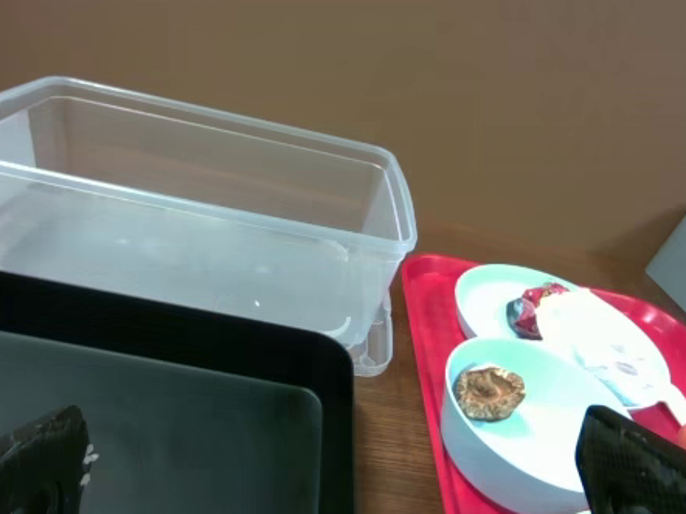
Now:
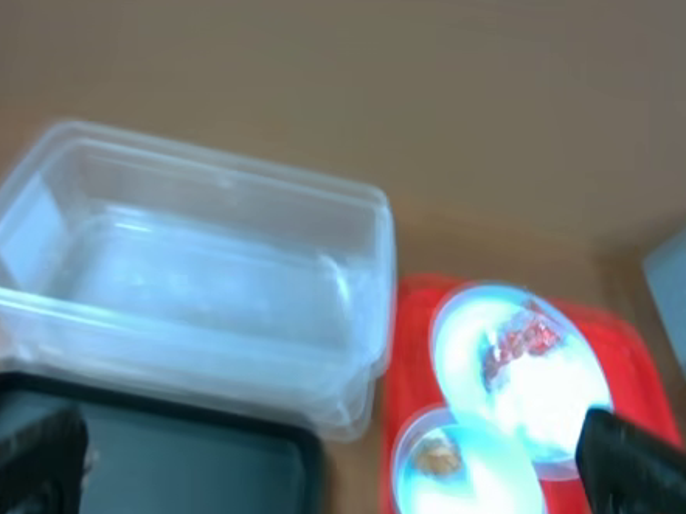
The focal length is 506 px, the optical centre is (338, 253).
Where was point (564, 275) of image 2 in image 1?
[567, 267]
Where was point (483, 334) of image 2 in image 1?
[502, 297]
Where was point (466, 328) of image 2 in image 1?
[482, 292]
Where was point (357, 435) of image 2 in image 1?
[379, 371]
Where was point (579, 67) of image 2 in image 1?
[552, 38]
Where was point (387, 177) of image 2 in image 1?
hidden
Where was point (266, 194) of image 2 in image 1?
[263, 141]
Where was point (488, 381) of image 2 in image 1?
[518, 335]
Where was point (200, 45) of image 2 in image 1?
[197, 28]
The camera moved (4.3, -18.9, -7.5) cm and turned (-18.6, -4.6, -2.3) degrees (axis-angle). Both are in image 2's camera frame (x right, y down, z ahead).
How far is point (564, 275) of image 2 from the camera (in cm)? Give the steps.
Match in image 1: (567, 267)
Lens distortion: small
Corrected for the turn = (567, 267) rotated by (18.6, 4.6, 2.3) degrees = (632, 106)
Disparity in y = 106 − 275 = -169 px
Pixels from centre = 106 − 253 = -147 px
Depth = (focal length × move down − pixels from centre × move ahead) ÷ disparity = (506 × (-18.9) − (-147) × (-7.5)) ÷ (-169) = (-9563.4 − 1102.5) ÷ (-169) = -10665.9 ÷ (-169) = 63.1 cm
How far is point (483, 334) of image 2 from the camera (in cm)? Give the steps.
Match in image 1: (502, 297)
Lens distortion: small
Corrected for the turn = (502, 297) rotated by (18.6, 4.6, 2.3) degrees = (554, 137)
Disparity in y = 137 − 334 = -197 px
Pixels from centre = 137 − 253 = -116 px
Depth = (focal length × move down − pixels from centre × move ahead) ÷ disparity = (506 × (-18.9) − (-116) × (-7.5)) ÷ (-197) = (-9563.4 − 870) ÷ (-197) = -10433.4 ÷ (-197) = 53.0 cm
